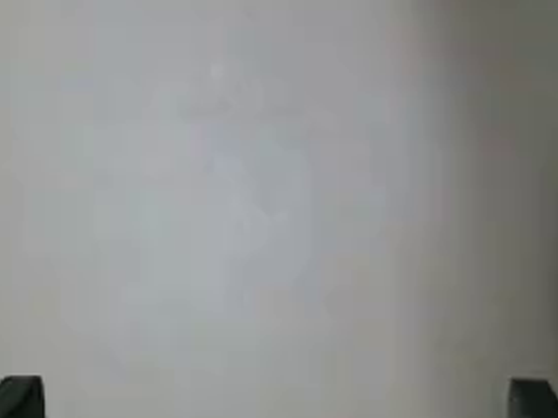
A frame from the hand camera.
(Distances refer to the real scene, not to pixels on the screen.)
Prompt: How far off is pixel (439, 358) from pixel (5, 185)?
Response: 14.4 in

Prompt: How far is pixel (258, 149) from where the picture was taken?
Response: 23.3 in

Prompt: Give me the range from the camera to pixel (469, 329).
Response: 24.9 in

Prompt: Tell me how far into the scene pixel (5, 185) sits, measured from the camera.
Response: 24.1 in

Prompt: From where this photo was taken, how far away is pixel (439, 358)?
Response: 25.2 in

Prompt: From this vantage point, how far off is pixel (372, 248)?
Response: 24.1 in

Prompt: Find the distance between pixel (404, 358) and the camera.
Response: 25.3 in

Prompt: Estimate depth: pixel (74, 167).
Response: 23.8 in

